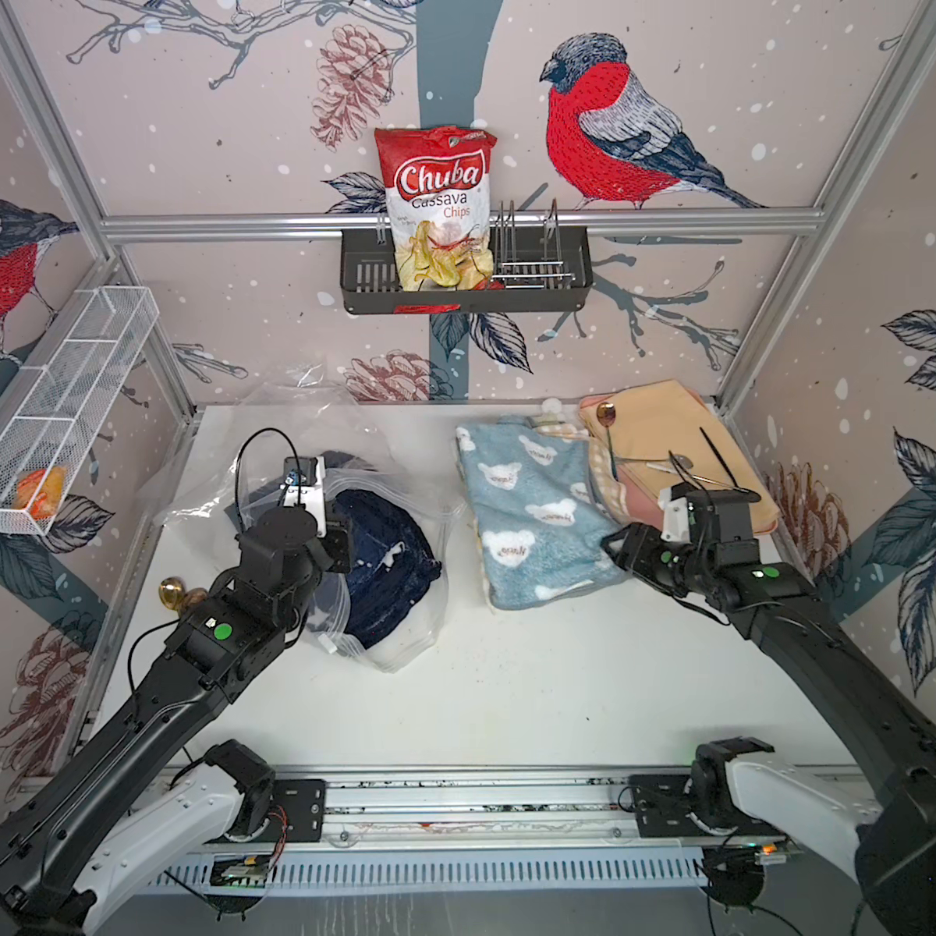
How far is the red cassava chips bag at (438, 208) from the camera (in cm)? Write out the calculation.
Physical size ≈ 23.8 cm
Endpoints: (435, 124), (440, 291)
Size in the image = sqrt((440 - 435)^2 + (291 - 124)^2) = 167 px
Focal length ≈ 570 px
Distance from the camera = focal length * physical size / size in the image = 570 * 23.8 / 167 = 81.2 cm
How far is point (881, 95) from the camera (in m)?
0.80
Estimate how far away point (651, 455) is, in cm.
113.4
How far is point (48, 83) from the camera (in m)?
0.80
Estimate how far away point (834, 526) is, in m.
0.96
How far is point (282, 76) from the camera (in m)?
0.81
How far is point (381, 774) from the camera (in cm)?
78.0
